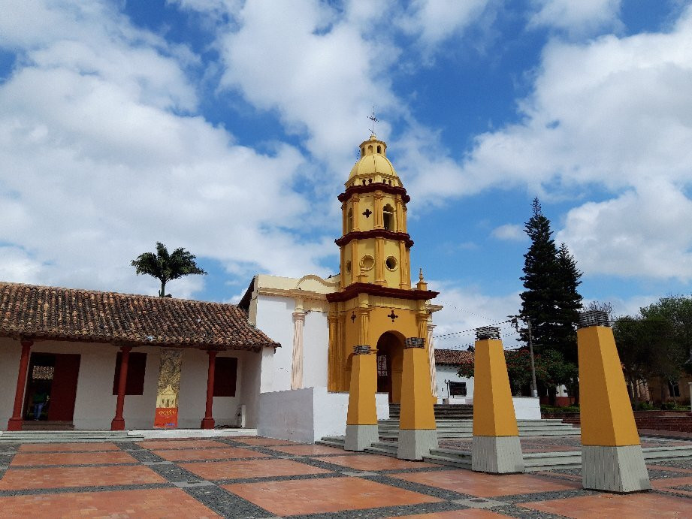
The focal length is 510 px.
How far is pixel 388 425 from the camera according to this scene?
1507 cm

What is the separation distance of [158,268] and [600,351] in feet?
96.8

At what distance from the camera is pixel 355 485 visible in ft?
24.6

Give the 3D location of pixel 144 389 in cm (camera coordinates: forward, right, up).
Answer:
(1838, -728, -470)

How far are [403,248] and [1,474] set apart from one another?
16.7m

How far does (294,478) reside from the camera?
8078mm

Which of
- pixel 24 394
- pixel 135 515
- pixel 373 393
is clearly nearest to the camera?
pixel 135 515

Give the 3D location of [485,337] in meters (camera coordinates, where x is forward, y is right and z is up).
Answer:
(9.50, 2.61, -1.46)

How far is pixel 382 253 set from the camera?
70.6ft

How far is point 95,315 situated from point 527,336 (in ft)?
83.4

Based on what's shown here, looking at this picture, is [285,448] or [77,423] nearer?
[285,448]

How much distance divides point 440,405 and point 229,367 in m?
8.21

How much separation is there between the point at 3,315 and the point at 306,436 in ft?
32.9

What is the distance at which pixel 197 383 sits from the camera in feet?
62.6

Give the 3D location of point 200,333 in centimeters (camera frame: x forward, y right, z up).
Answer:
(1777, -507, -260)

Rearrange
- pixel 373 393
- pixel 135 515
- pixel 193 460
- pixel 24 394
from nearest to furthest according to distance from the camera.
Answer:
pixel 135 515, pixel 193 460, pixel 373 393, pixel 24 394

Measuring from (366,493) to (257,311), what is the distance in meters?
13.9

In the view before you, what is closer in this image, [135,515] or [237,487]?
[135,515]

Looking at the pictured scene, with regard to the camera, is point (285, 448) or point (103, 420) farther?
point (103, 420)

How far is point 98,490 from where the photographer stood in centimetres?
689

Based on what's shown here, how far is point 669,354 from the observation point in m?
32.4

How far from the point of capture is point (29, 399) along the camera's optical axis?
1864 centimetres

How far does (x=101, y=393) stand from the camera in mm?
17828
